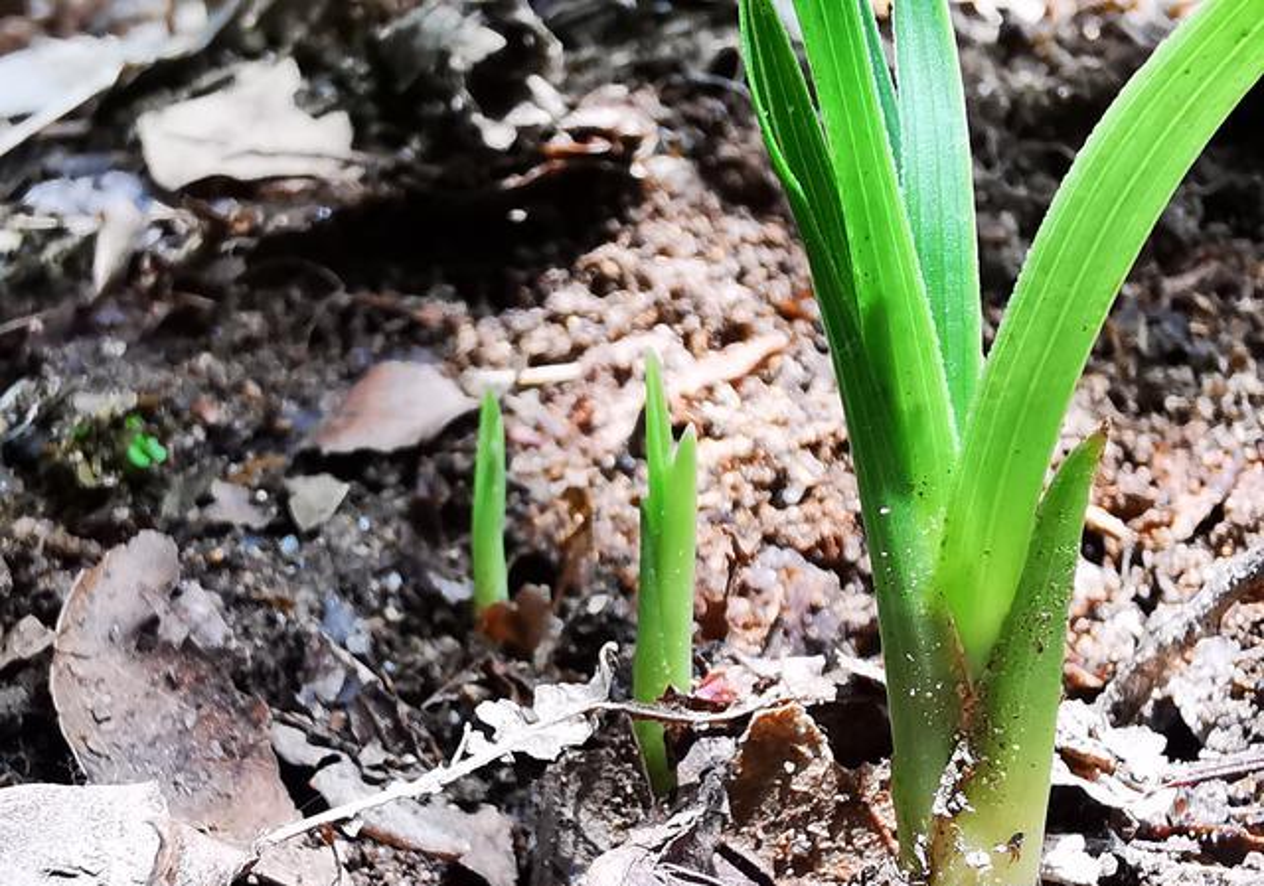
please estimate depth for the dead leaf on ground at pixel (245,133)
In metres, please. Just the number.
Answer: 0.381
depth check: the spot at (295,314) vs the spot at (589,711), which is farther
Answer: spot at (295,314)
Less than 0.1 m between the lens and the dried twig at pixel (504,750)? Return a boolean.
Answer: False
